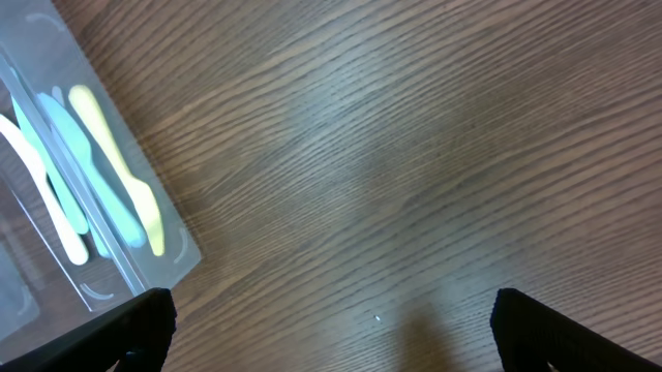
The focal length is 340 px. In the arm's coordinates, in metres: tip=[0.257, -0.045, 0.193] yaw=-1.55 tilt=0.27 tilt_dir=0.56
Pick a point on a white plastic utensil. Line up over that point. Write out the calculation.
White plastic utensil: at (72, 243)
Going straight down, the gripper lands at: (362, 180)
Error right in the image ≈ -0.297 m
Error up in the image ≈ -0.077 m
Image right, in the arm's axes = (cos(yaw), sin(yaw)) = (cos(-1.55), sin(-1.55)) = (0.021, -1.000)
Image up, in the arm's axes = (-sin(yaw), cos(yaw)) = (1.000, 0.021)
Move = error right × image right + error up × image up = -0.297 × (0.021, -1.000) + (-0.077) × (1.000, 0.021) = (-0.083, 0.295) m
Goal = tip + move = (0.257, -0.045) + (-0.083, 0.295) = (0.174, 0.250) m
Distance to move = √((-0.083)² + 0.295²) = 0.306 m
Lined up already (within 0.02 m)? 0.306 ≥ 0.02, so no
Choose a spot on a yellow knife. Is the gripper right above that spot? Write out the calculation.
Yellow knife: at (81, 97)
Going straight down, the gripper lands at: (362, 180)
Error right in the image ≈ -0.259 m
Error up in the image ≈ 0.070 m
Image right, in the arm's axes = (cos(yaw), sin(yaw)) = (cos(-1.55), sin(-1.55)) = (0.021, -1.000)
Image up, in the arm's axes = (-sin(yaw), cos(yaw)) = (1.000, 0.021)
Move = error right × image right + error up × image up = -0.259 × (0.021, -1.000) + 0.070 × (1.000, 0.021) = (0.065, 0.260) m
Goal = tip + move = (0.257, -0.045) + (0.065, 0.260) = (0.322, 0.215) m
Distance to move = √(0.065² + 0.260²) = 0.268 m
Lined up (within 0.02 m)? 0.268 ≥ 0.02, so no
